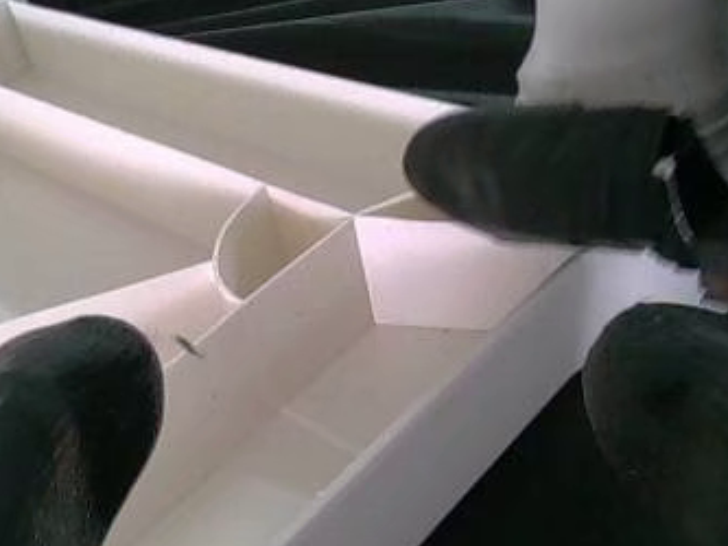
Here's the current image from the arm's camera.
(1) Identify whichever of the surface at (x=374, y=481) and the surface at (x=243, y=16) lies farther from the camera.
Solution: The surface at (x=243, y=16).
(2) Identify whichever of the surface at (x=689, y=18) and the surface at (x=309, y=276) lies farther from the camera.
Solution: The surface at (x=309, y=276).
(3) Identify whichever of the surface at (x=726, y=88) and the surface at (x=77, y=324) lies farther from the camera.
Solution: The surface at (x=726, y=88).
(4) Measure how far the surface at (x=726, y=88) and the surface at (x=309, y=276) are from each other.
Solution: 9.7 centimeters.
